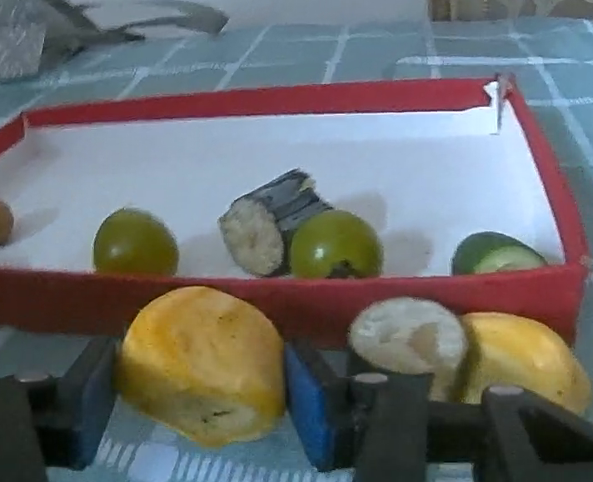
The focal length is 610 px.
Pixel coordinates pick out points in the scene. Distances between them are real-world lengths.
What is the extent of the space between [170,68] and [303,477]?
0.477m

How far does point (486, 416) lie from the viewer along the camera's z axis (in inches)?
3.40

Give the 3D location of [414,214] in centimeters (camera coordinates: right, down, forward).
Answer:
(5.5, -1.2, 28.7)

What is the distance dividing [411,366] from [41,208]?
24.3 cm

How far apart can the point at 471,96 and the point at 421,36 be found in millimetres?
277

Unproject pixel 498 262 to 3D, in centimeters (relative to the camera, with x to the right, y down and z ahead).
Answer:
(6.7, 0.8, 19.9)

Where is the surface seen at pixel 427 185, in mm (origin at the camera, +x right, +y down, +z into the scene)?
(66, -27, 307)

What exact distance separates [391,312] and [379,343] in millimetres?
13

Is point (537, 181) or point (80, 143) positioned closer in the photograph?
point (537, 181)

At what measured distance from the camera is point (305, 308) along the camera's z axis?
0.203 m

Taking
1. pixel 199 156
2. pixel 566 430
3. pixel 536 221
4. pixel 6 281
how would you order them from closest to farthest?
pixel 566 430
pixel 6 281
pixel 536 221
pixel 199 156

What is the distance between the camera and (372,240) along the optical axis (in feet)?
0.751

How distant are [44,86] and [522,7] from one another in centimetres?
56.6

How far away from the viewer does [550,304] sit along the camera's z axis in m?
0.191

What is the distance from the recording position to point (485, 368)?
0.166 meters

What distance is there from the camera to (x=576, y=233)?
0.666 ft

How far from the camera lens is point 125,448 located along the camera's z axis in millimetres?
181

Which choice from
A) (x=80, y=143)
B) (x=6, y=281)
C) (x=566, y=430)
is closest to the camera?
(x=566, y=430)

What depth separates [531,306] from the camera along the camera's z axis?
192 millimetres

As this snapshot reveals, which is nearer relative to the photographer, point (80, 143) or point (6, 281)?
point (6, 281)

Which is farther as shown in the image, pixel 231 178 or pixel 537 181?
pixel 231 178

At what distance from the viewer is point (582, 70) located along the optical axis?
1.522ft

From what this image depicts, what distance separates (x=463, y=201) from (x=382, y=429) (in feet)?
0.735
